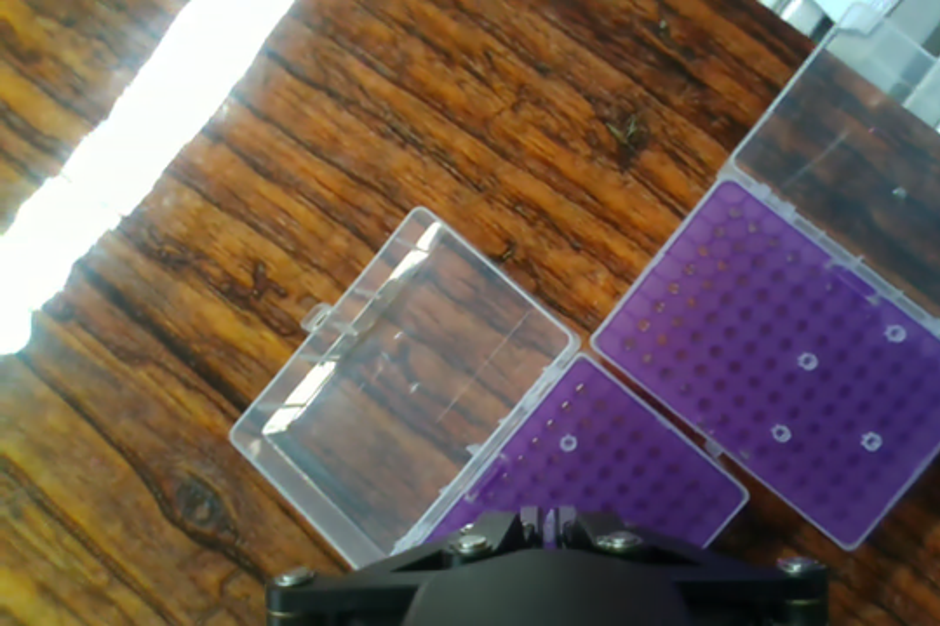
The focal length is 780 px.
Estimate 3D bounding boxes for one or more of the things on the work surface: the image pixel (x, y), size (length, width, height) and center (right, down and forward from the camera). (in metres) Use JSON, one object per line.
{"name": "clear plastic tray", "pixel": [436, 393], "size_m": [0.171, 0.128, 0.044], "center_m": [0.000, 0.059, 0.321]}

